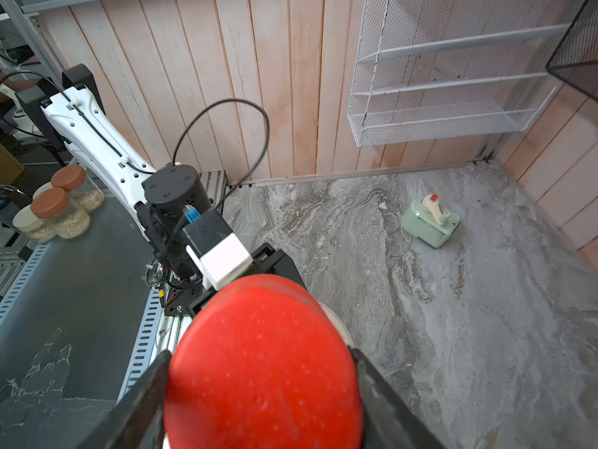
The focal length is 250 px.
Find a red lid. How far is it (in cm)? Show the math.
Position in the image: (263, 387)
Opposite edges: (171, 362), (352, 360)
Size in the image = sqrt((352 - 171)^2 + (362 - 360)^2) = 181 px
Actual size: about 5.6 cm
Distance from the camera = focal length * actual size / size in the image = 250 * 5.6 / 181 = 7.7 cm
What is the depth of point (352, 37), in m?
0.513
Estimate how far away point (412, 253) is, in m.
0.513
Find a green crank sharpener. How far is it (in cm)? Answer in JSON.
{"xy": [430, 223], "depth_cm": 48.4}
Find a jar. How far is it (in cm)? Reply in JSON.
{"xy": [54, 206], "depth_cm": 60.1}
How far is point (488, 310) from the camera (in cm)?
43.1
